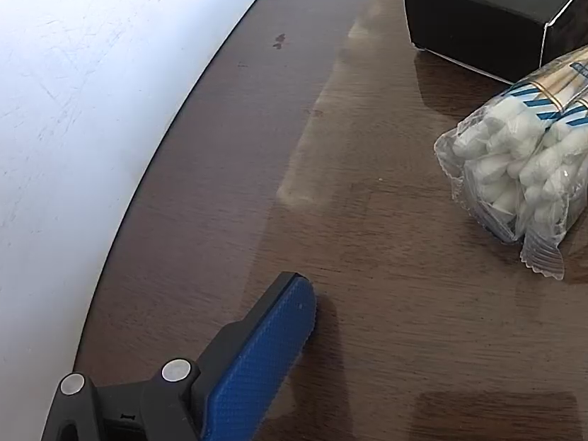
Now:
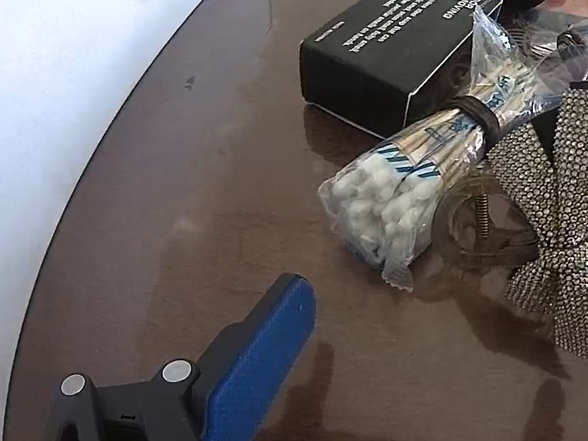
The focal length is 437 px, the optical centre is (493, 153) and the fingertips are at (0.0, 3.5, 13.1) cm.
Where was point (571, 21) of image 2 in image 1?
out of view
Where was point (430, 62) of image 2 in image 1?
out of view
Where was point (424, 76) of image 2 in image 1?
[560, 6]
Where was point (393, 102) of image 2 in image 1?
[524, 39]
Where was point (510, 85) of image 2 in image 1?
out of view
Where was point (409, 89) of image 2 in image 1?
[544, 19]
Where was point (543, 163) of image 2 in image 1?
out of view
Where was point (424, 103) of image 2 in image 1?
[560, 41]
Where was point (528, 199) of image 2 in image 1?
out of view
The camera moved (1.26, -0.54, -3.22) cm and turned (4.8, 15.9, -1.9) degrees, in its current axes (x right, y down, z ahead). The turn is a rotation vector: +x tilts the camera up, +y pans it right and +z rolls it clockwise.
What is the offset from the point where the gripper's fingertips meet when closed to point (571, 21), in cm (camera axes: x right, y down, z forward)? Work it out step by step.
Same point in image 1: out of view, so can't triangulate
Estimated depth ≈ 28.6 cm
Right of the camera ≈ 5.4 cm
Down from the camera ≈ -9.0 cm
From the fingertips = (right, down, depth) − fingertips = (5.4, -9.0, 28.6) − (0.0, 3.5, 13.1) = (5.4, -12.5, 15.5) cm
Between the fingers? no
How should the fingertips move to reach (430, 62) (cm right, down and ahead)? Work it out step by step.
Same point in image 1: out of view, so can't triangulate
Estimated depth ≈ 17.9 cm
Right of the camera = (x − centre x) × depth ÷ focal length = (430 − 493) × 17.9 ÷ 437 = -2.6 cm
Down from the camera = (y − centre y) × depth ÷ focal length = (62 − 153) × 17.9 ÷ 437 = -3.7 cm
From the fingertips = (right, down, depth) − fingertips = (-2.6, -3.7, 17.9) − (0.0, 3.5, 13.1) = (-2.6, -7.2, 4.8) cm
Between the fingers? no
